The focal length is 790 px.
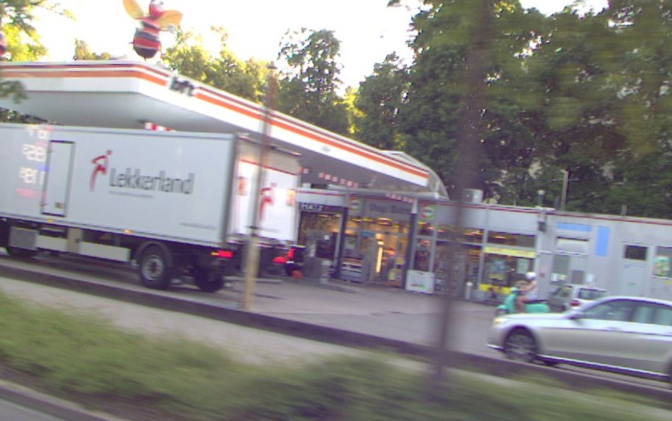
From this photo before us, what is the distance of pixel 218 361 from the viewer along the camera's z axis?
7644 mm

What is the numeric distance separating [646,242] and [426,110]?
21727mm

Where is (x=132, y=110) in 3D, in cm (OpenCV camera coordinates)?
(-547, -255, 2145)

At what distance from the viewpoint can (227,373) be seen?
7020 mm

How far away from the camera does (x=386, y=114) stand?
179 feet

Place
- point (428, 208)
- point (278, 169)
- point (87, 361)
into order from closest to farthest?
point (87, 361), point (278, 169), point (428, 208)

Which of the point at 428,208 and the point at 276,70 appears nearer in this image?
the point at 276,70

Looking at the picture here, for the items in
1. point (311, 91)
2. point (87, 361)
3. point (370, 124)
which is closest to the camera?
point (87, 361)

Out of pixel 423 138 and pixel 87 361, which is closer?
pixel 87 361

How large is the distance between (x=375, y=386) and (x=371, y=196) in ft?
104

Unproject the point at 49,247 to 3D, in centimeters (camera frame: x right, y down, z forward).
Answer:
(-772, 98, 2135)

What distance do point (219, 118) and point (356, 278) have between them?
16.3 meters

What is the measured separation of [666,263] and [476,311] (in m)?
8.04

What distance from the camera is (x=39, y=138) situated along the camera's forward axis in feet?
71.5

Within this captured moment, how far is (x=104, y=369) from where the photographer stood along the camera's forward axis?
22.4 feet

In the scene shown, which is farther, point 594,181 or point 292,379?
point 594,181

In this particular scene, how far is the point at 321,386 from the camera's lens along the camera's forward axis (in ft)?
20.2

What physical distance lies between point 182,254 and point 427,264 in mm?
18608

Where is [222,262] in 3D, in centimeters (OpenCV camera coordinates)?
(-272, 120, 1888)

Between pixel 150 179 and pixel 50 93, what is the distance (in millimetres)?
4280

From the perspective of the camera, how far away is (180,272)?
62.7 feet

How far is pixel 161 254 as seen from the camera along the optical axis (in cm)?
1923

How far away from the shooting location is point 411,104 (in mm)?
53454
